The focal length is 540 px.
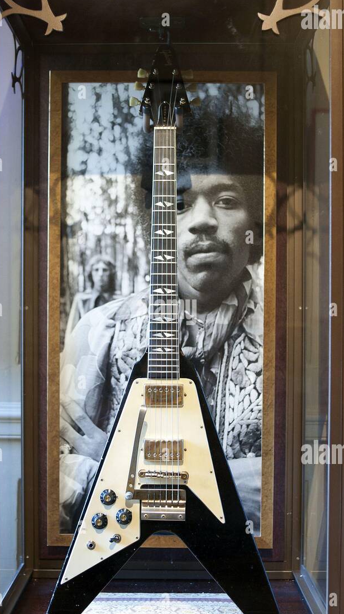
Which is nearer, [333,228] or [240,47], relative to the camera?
[333,228]

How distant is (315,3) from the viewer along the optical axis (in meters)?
1.18

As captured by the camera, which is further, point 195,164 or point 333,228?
point 195,164

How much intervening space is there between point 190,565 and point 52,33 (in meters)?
1.32

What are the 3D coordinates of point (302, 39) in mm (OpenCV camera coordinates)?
(291, -598, 1243)

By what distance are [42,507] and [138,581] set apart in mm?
310

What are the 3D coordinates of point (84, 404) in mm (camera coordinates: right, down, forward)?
(-231, 256, 1404)

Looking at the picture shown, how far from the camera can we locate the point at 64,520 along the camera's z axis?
1383 millimetres

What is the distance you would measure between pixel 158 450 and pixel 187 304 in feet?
1.28

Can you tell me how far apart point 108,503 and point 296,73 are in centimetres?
108

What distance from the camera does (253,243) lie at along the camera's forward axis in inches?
55.1

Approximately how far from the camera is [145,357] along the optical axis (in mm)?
1226

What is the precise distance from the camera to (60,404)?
4.61 feet

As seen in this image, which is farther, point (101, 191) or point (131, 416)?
point (101, 191)

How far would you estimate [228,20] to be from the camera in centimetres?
130

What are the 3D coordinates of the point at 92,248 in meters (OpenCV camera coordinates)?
(-0.21, -0.15, 1.42)

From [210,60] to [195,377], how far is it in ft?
2.55

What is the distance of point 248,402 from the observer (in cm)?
139

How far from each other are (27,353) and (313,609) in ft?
2.91

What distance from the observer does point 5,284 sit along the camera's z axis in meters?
1.22

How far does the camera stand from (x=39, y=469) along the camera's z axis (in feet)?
4.56
